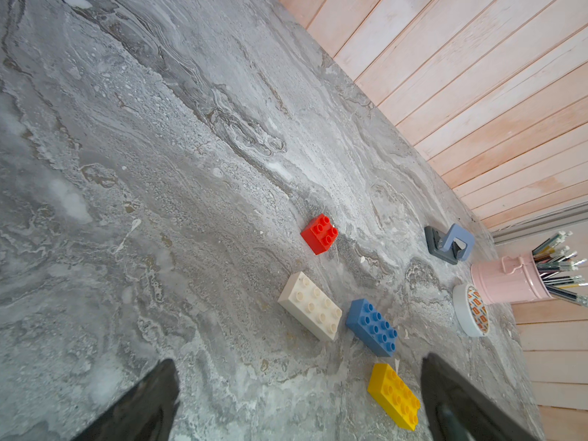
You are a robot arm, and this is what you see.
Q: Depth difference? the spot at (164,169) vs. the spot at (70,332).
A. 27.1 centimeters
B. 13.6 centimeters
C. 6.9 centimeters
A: C
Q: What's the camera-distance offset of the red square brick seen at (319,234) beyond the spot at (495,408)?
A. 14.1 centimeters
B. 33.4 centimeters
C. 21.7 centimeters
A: C
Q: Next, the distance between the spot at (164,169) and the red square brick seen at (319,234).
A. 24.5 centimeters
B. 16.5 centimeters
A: B
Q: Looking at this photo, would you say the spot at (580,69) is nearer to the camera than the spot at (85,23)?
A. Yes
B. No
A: B
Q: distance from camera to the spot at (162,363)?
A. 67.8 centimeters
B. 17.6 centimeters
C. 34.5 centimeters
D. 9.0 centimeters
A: D
